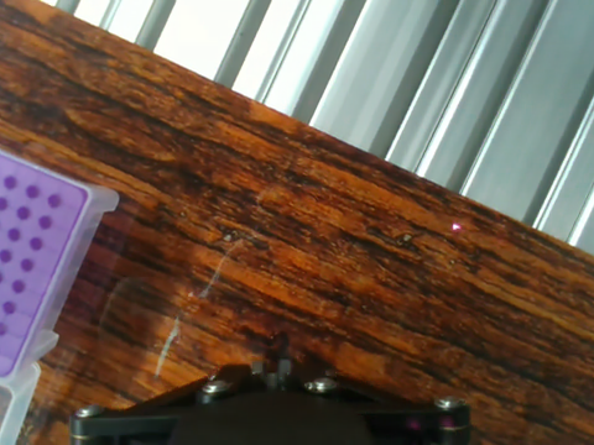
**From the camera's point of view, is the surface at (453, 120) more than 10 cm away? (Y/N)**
Y.

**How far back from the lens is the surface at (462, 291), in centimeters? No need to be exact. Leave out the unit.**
27

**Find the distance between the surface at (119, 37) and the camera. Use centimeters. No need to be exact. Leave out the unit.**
26

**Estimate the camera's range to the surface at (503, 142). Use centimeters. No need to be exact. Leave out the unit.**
27

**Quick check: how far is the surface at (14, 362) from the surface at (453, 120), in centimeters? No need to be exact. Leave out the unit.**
22

